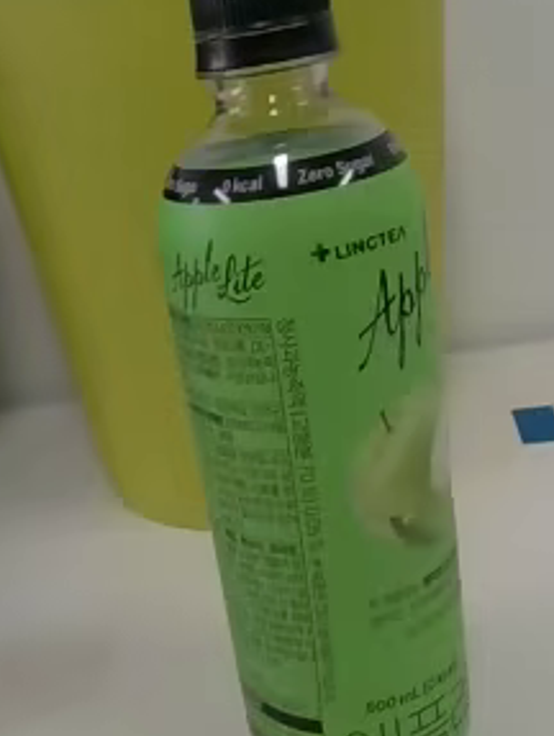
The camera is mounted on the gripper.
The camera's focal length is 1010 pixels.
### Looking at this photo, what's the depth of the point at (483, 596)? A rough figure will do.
0.35 metres.

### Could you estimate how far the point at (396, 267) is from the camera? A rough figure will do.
0.22 metres.

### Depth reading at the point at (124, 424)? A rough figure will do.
0.41 metres.

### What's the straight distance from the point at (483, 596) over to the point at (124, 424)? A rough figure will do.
0.16 metres.

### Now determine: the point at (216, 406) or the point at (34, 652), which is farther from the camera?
The point at (34, 652).

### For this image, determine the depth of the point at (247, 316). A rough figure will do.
0.22 metres.

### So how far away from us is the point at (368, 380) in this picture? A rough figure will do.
0.22 metres.

